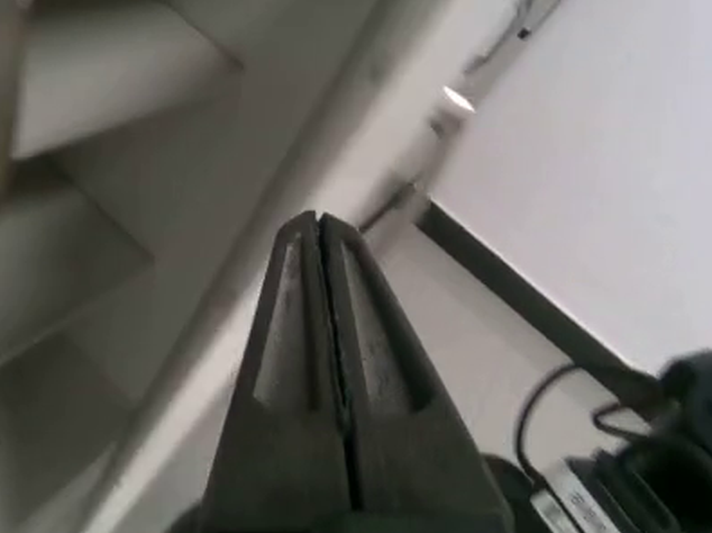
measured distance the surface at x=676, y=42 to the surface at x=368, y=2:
649 millimetres
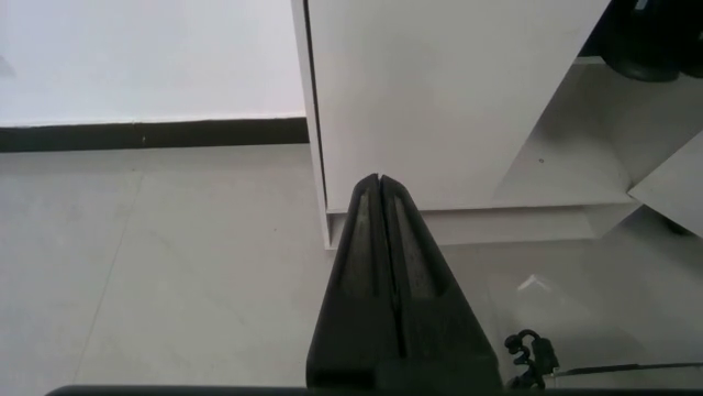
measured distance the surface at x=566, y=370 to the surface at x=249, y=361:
415 millimetres
